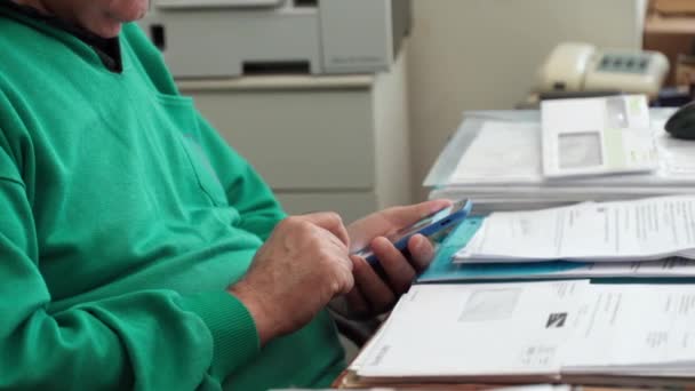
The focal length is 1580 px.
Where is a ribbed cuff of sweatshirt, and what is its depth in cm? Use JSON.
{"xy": [226, 329], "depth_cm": 156.0}
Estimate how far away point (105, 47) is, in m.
1.73
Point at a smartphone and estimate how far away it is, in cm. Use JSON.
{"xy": [424, 229], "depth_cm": 169.9}
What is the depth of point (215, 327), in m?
1.55
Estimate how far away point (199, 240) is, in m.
1.75
